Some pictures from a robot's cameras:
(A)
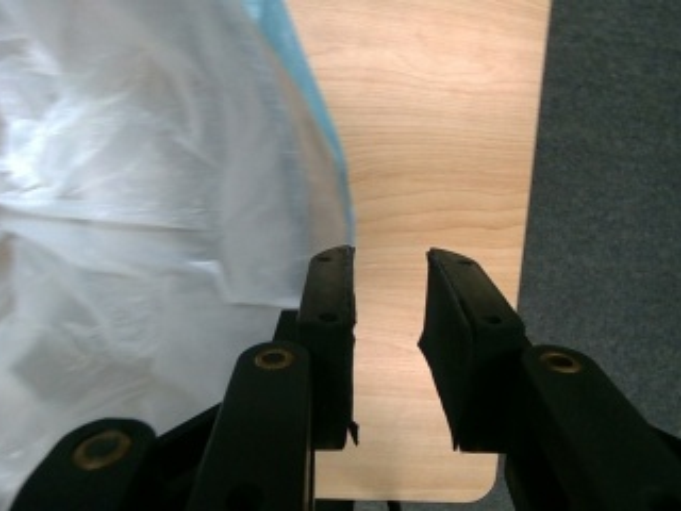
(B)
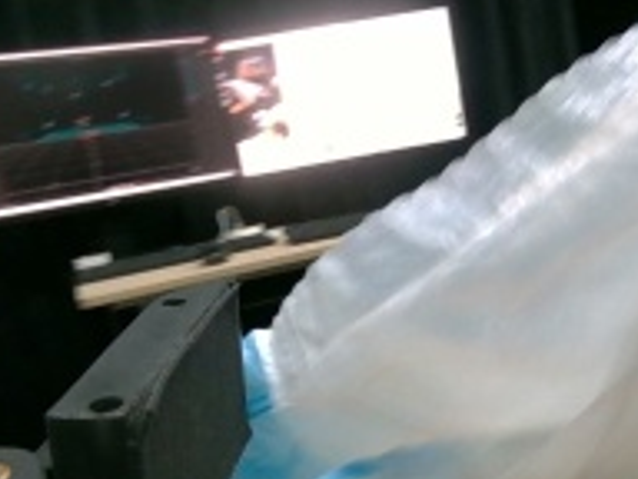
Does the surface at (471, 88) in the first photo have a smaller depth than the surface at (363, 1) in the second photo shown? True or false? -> true
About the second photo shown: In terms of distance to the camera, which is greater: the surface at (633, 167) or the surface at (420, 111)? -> surface at (420, 111)
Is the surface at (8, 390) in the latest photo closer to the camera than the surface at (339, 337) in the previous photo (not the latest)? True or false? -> false
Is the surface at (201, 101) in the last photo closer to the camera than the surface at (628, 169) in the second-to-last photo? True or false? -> false
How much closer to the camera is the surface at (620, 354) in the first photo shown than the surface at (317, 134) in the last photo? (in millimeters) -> 772
